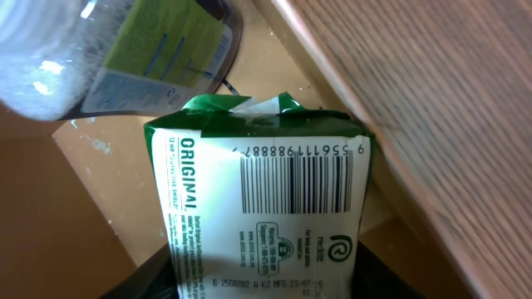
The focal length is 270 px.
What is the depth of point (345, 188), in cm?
6.3
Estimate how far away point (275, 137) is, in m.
0.060
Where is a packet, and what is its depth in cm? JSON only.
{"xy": [261, 163], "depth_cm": 6.2}
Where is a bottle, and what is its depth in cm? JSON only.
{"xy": [165, 50], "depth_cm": 10.3}
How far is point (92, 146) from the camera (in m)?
0.203
